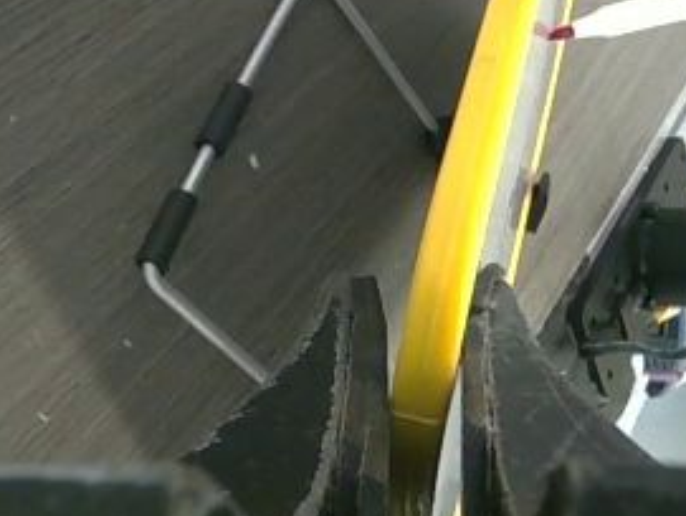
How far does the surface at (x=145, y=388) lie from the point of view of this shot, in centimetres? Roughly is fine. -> approximately 32 centimetres
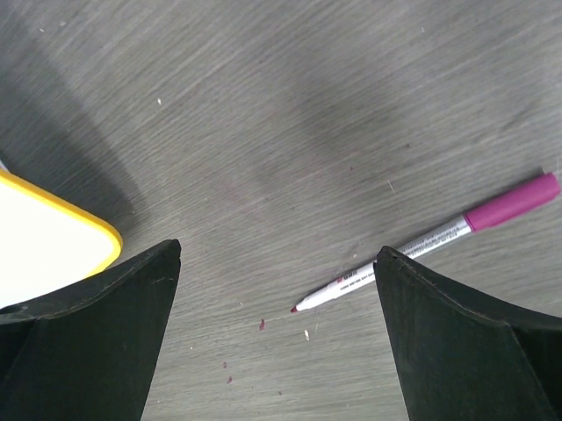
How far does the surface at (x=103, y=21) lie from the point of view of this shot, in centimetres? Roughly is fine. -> approximately 23 centimetres
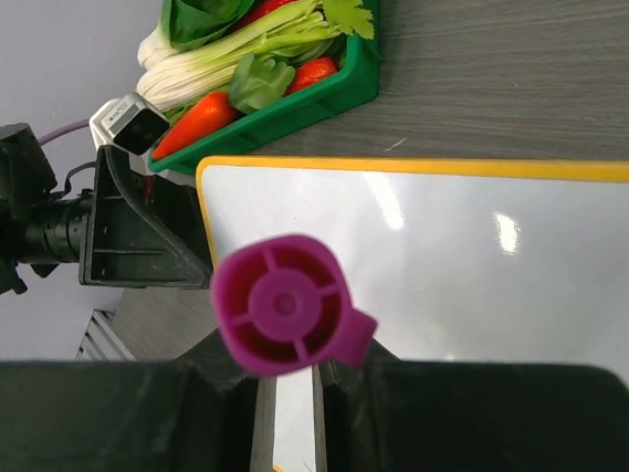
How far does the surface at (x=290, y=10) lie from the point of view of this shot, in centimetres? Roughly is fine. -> approximately 45 centimetres
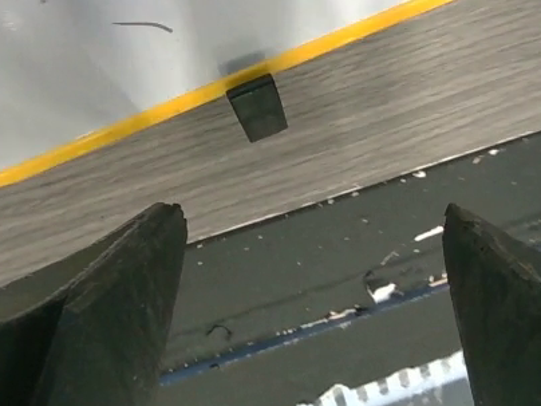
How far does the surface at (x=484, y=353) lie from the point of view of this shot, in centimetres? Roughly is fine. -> approximately 12 centimetres
